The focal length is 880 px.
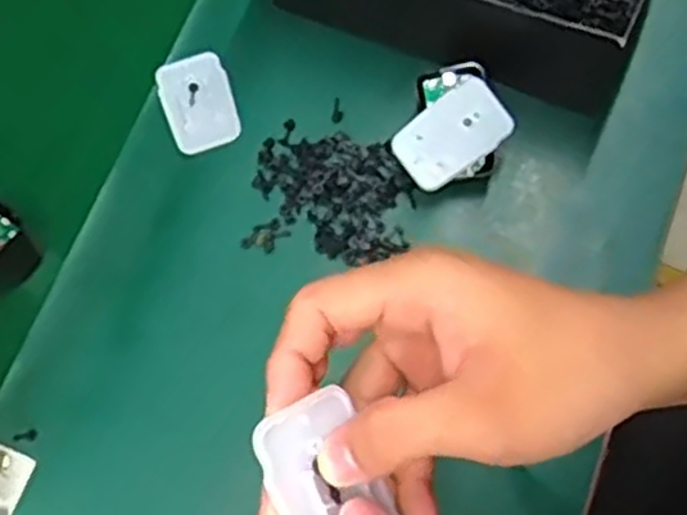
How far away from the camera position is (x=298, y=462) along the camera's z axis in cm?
29.0

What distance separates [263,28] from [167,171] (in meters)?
0.120

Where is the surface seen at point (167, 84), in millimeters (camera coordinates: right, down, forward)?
(-116, -114, 583)

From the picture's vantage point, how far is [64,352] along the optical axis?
537 mm

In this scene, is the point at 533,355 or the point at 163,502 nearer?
the point at 533,355

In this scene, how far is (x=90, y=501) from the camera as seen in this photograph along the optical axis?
508mm

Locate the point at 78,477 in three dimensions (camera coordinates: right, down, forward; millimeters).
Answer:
(-153, 127, 513)

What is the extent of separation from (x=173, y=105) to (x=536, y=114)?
235 millimetres

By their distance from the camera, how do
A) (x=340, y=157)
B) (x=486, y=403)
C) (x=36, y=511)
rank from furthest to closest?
(x=340, y=157) → (x=36, y=511) → (x=486, y=403)

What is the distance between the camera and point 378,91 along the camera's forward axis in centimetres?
57.4

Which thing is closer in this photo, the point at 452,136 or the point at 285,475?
the point at 285,475

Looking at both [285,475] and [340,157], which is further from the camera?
[340,157]

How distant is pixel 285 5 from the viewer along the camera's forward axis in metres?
0.591

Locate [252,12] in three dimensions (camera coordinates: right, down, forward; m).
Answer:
(-0.062, -0.166, 0.598)

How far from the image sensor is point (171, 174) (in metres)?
0.563

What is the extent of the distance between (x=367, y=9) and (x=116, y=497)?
0.333 metres

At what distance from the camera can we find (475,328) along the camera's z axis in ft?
0.934

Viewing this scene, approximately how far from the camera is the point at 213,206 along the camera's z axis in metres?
0.557

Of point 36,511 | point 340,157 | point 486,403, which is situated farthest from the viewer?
point 340,157

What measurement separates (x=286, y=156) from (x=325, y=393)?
11.03 inches

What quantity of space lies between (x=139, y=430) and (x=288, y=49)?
10.39 inches

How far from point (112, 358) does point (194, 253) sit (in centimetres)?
8.0

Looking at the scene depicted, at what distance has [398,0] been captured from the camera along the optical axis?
0.534m
